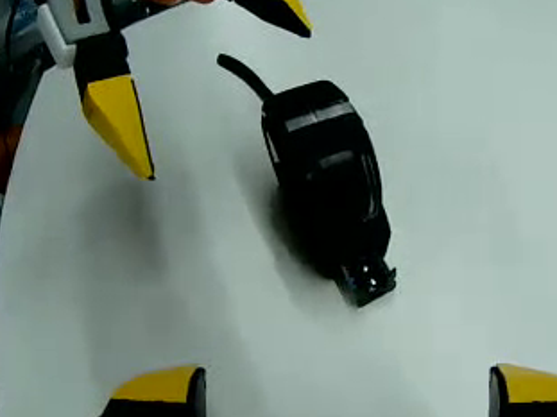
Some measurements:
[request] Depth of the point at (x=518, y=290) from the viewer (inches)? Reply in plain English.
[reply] The point at (x=518, y=290) sits 7.1 in from the camera.
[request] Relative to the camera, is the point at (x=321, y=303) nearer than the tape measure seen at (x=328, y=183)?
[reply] No
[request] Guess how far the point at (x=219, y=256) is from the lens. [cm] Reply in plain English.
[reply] From where the picture was taken, the point at (x=219, y=256) is about 23.4 cm away.
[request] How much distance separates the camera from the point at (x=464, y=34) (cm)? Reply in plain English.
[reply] The z-distance from the camera to the point at (x=464, y=34) is 33.9 cm.
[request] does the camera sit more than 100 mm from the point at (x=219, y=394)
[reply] Yes
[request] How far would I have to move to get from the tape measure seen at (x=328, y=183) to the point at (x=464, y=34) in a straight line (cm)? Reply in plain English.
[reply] A straight line from the tape measure seen at (x=328, y=183) to the point at (x=464, y=34) would be 29.6 cm long.
